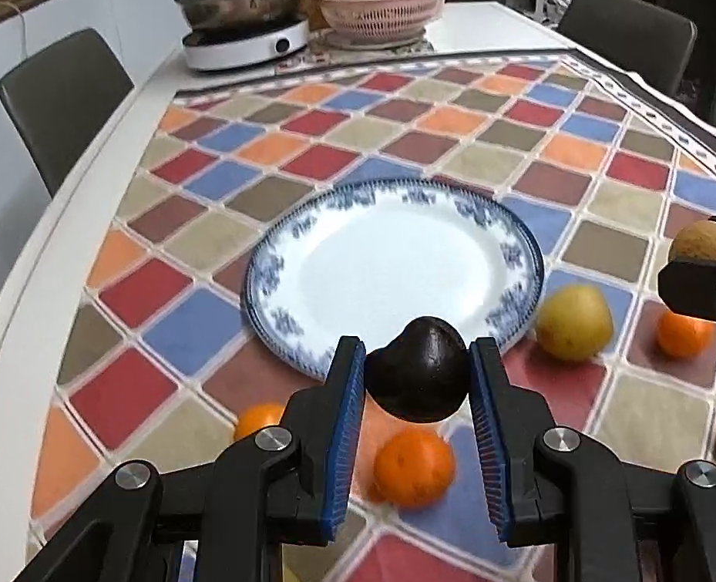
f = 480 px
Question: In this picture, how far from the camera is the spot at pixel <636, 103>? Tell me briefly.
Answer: I'd estimate 54.8 cm.

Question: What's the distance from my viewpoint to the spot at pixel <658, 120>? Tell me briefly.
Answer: That's 50.6 cm.

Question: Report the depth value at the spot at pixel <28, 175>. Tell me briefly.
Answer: It's 105.1 cm away.

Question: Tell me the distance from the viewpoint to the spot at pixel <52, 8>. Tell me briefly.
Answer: It's 108.6 cm away.

